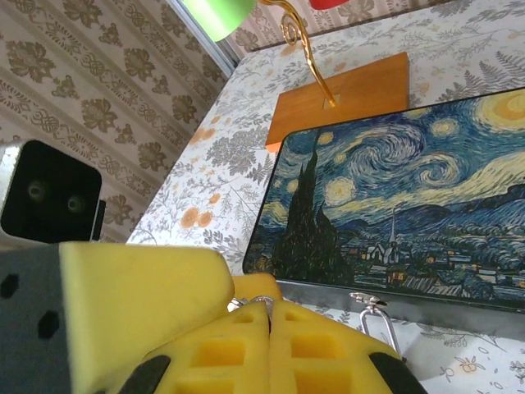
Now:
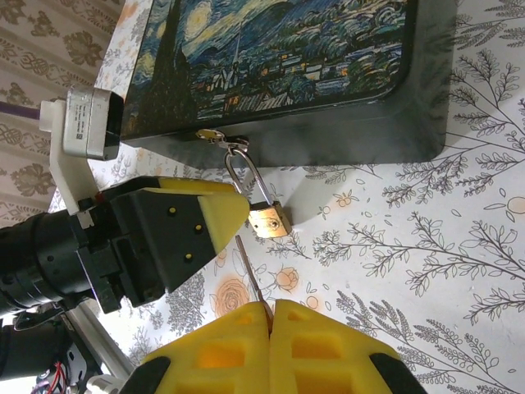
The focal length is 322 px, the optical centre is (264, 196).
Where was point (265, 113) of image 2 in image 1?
[439, 297]
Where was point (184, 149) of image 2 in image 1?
[312, 294]
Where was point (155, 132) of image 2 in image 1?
[298, 280]
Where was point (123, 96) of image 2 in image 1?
[196, 209]
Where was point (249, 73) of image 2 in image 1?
[412, 256]
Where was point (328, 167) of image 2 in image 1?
[445, 329]
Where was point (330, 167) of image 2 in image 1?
[448, 330]
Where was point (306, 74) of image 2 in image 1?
[479, 275]
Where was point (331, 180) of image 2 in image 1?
[451, 343]
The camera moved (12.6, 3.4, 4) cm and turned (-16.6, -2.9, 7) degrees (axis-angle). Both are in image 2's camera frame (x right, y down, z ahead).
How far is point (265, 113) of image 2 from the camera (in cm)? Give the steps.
Same point in image 1: (439, 297)
Lens distortion: small
Without the rotation = (439, 297) rotated by (16.6, 2.9, -7) degrees = (459, 180)
Disparity in x = 459 - 265 = 194 px
Pixels from centre = 459 - 264 = 195 px
Depth = (focal length * move right - pixels from centre * move ahead) / disparity = (322 * 12.6 - 195 * 4) / 194 = (4057.2 - 780) / 194 = 3277.2 / 194 = 16.9 cm
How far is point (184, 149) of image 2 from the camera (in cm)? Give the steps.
Same point in image 1: (312, 294)
Lens distortion: small
Without the rotation = (312, 294) rotated by (16.6, 2.9, -7) degrees = (332, 191)
Disparity in x = 332 - 184 = 148 px
Pixels from centre = 332 - 264 = 68 px
Depth = (focal length * move right - pixels from centre * move ahead) / disparity = (322 * 12.6 - 68 * 4) / 148 = (4057.2 - 272) / 148 = 3785.2 / 148 = 25.6 cm
